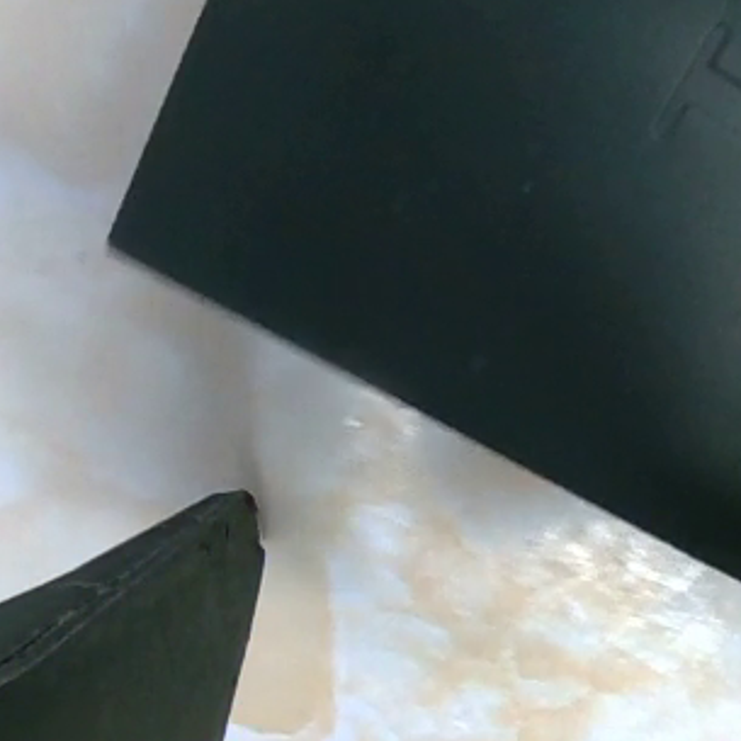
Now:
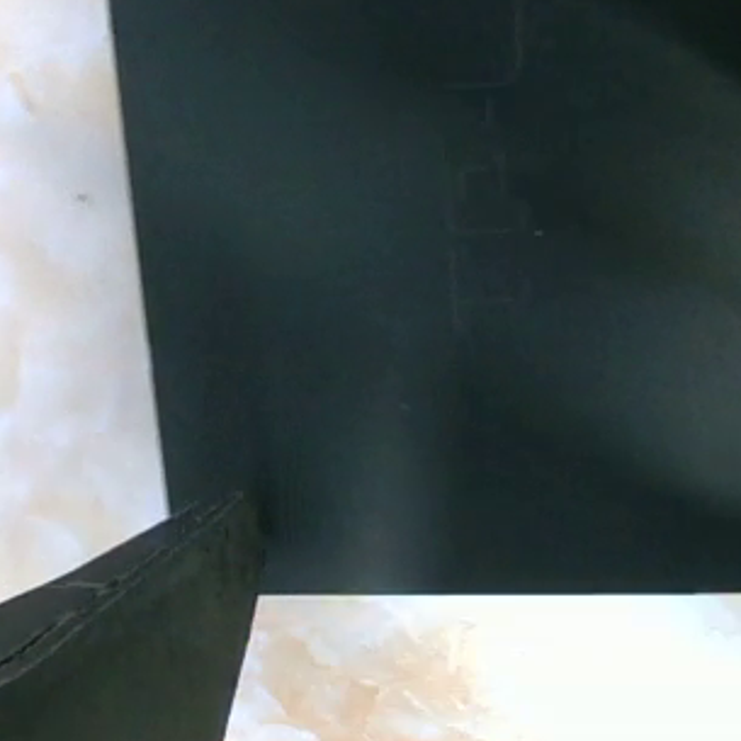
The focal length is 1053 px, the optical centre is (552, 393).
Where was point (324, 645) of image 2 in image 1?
[476, 529]
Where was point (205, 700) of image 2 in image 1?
on the gripper
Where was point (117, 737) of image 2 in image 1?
on the gripper
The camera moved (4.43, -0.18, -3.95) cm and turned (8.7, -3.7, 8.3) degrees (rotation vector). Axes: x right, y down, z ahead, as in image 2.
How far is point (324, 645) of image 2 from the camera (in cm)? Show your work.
In image 1: (476, 529)
Lens distortion: small
Without the rotation = (476, 529) rotated by (-8.7, 3.7, -8.3) degrees = (576, 700)
Disparity in x = 576 − 324 = 252 px
Pixels from centre = 576 − 552 = 24 px
Depth = (focal length × move right − pixels from centre × move ahead) / disparity = (1053 × 4.43 − 24 × (-3.95)) / 252 = (4664.79 − (-94.8)) / 252 = 4759.59 / 252 = 18.9 cm
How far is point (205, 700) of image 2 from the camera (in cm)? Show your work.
In image 1: it moves with the camera, so can't triangulate
Estimated depth ≈ 12.9 cm
